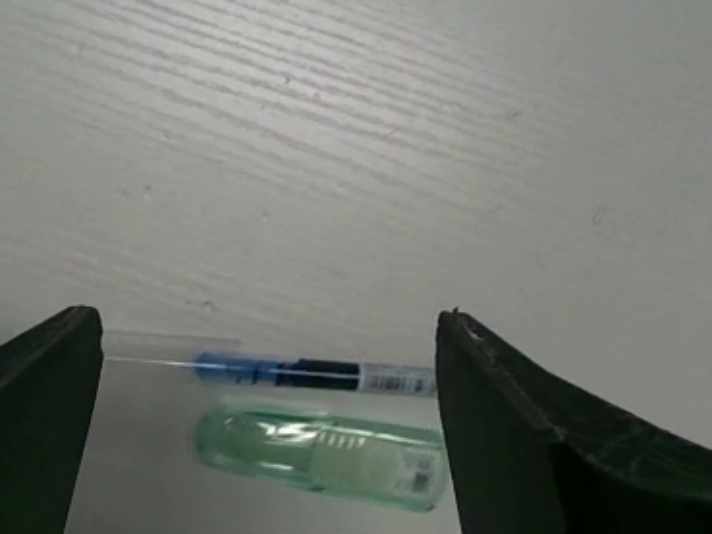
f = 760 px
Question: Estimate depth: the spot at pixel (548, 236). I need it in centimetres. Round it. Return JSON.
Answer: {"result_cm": 27}

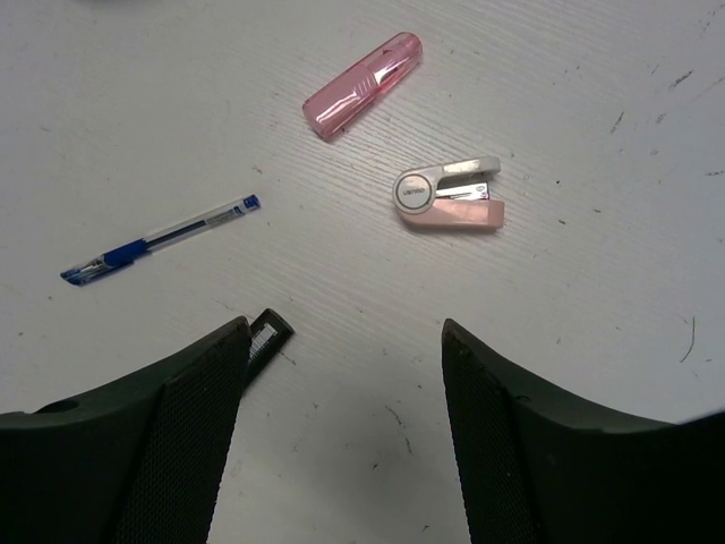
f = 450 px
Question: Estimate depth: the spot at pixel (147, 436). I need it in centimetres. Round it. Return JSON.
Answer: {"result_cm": 8}

